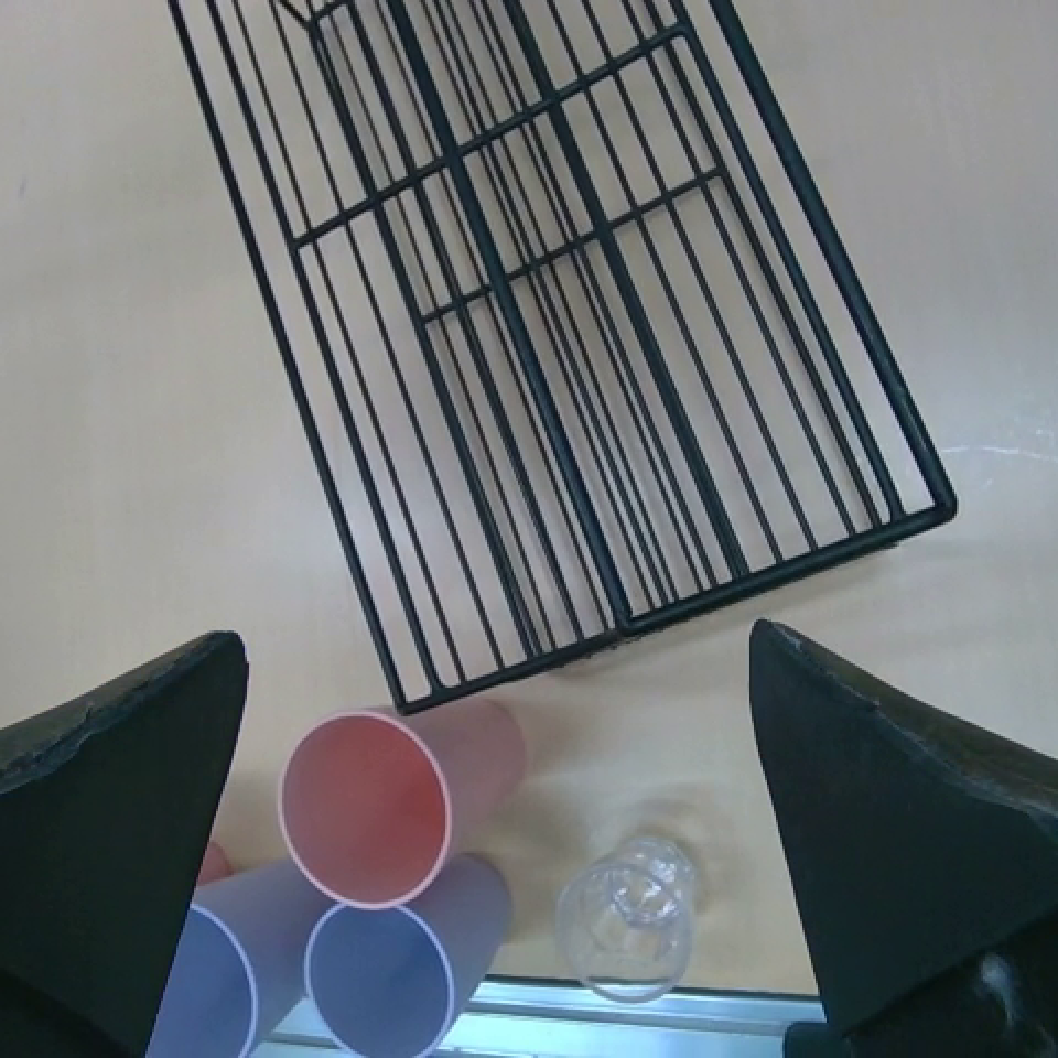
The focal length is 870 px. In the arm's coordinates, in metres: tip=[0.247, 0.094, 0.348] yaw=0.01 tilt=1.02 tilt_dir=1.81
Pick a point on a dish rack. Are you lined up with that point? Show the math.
Dish rack: at (600, 391)
Going straight down, the gripper lands at: (737, 633)
Offset right in the image ≈ -0.067 m
Offset up in the image ≈ 0.133 m
Image right, in the arm's axes = (cos(yaw), sin(yaw)) = (cos(0.01), sin(0.01)) = (1.000, 0.010)
Image up, in the arm's axes = (-sin(yaw), cos(yaw)) = (-0.010, 1.000)
Move = offset right × image right + offset up × image up = -0.067 × (1.000, 0.010) + 0.133 × (-0.010, 1.000) = (-0.068, 0.132) m
Goal = tip + move = (0.247, 0.094) + (-0.068, 0.132) = (0.179, 0.226) m
Distance to move = √((-0.068)² + 0.132²) = 0.148 m
Lined up (within 0.02 m)? 0.148 ≥ 0.02, so no
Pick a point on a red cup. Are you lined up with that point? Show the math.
Red cup: at (384, 792)
Going straight down, the gripper lands at: (737, 633)
Offset right in the image ≈ -0.175 m
Offset up in the image ≈ -0.079 m
Image right, in the arm's axes = (cos(yaw), sin(yaw)) = (cos(0.01), sin(0.01)) = (1.000, 0.010)
Image up, in the arm's axes = (-sin(yaw), cos(yaw)) = (-0.010, 1.000)
Move = offset right × image right + offset up × image up = -0.175 × (1.000, 0.010) + (-0.079) × (-0.010, 1.000) = (-0.174, -0.081) m
Goal = tip + move = (0.247, 0.094) + (-0.174, -0.081) = (0.073, 0.013) m
Distance to move = √((-0.174)² + (-0.081)²) = 0.192 m
Lined up (within 0.02 m)? 0.192 ≥ 0.02, so no
